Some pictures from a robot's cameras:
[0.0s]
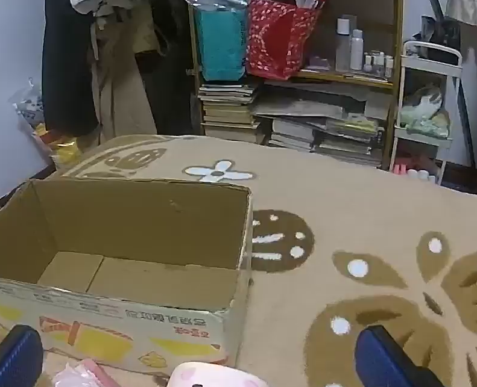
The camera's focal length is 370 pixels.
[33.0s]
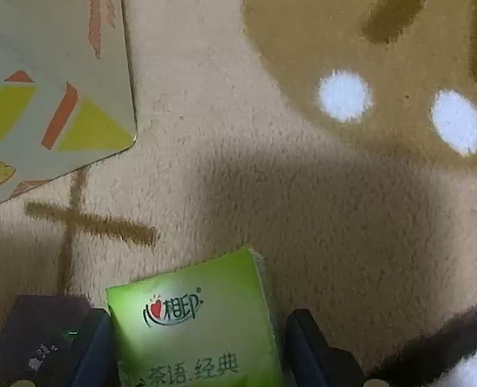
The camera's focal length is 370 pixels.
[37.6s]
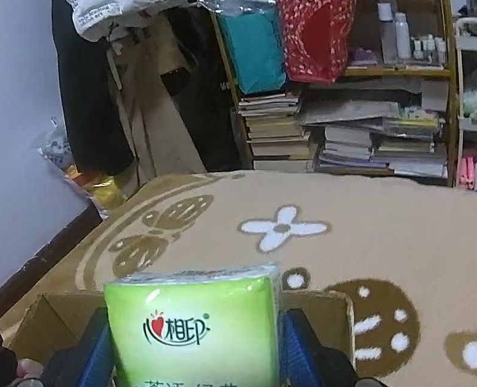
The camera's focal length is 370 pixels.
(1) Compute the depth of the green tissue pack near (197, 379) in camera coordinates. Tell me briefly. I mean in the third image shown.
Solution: Roughly 0.095 m.
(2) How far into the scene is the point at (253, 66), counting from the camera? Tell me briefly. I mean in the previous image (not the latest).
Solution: Approximately 0.155 m.
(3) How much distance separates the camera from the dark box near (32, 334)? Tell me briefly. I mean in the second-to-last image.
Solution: The dark box near (32, 334) sits about 0.142 m away.
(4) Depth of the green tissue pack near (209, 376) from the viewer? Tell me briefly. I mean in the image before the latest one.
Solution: Estimated at 0.096 m.
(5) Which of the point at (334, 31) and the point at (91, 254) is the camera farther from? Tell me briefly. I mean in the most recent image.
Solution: The point at (334, 31) is further away.
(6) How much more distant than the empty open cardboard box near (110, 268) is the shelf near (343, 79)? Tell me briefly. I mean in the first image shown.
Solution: Roughly 0.720 m farther from the camera.
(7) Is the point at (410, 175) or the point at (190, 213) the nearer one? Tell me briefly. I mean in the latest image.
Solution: The point at (190, 213), it seems.
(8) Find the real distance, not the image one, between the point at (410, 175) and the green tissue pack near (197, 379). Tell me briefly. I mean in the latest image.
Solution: I'd say 1.131 m.
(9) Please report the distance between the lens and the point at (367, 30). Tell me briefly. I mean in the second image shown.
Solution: Somewhere near 0.147 m.
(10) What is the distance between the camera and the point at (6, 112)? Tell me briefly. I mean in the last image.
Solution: Close to 1.035 m.
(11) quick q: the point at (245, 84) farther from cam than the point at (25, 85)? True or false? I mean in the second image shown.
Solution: True.
